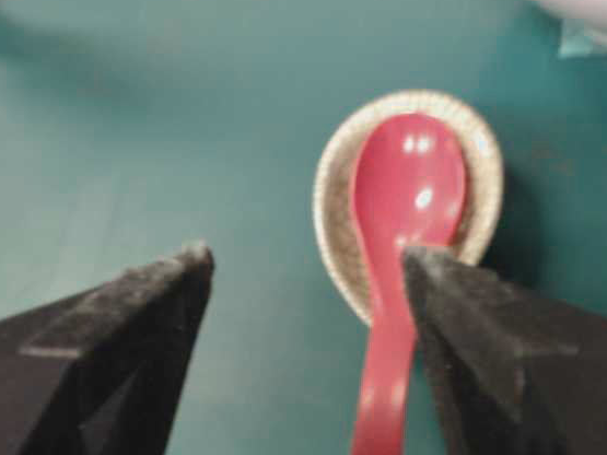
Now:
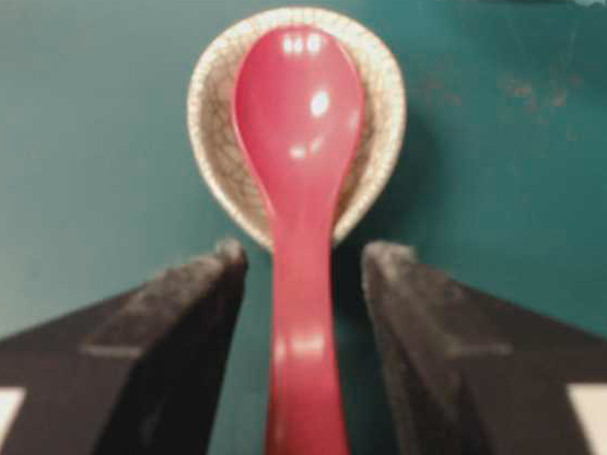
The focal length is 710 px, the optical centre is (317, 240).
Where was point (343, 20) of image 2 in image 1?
[454, 106]
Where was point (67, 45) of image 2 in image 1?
[229, 116]
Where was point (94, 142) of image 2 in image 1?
[246, 208]
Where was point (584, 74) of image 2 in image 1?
out of view
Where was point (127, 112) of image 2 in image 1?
[273, 180]
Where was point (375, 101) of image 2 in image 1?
[476, 185]
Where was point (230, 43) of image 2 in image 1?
[354, 130]
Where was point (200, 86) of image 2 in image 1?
[325, 174]
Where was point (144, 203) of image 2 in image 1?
[282, 266]
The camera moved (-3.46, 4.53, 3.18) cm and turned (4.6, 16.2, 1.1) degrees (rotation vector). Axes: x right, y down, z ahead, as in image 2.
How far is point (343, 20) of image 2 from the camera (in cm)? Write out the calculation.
Match in image 1: (454, 106)
Lens distortion: small
Without the rotation = (454, 106) rotated by (-4.6, -16.2, -1.1) degrees = (249, 165)
Parallax in y = 165 − 20 = 145 px
Pixels from centre = 165 − 240 = -75 px
Depth = (focal length × move down − pixels from centre × move ahead) / parallax = (710 × 4.53 − (-75) × 3.18) / 145 = (3216.3 − (-238.5)) / 145 = 3454.8 / 145 = 23.8 cm
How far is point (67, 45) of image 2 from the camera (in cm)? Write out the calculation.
Match in image 1: (229, 116)
Lens distortion: small
Without the rotation = (229, 116) rotated by (-4.6, -16.2, -1.1) degrees = (12, 171)
Parallax in y = 171 − 45 = 126 px
Pixels from centre = 171 − 240 = -69 px
Depth = (focal length × move down − pixels from centre × move ahead) / parallax = (710 × 4.53 − (-69) × 3.18) / 126 = (3216.3 − (-219.42)) / 126 = 3435.72 / 126 = 27.3 cm
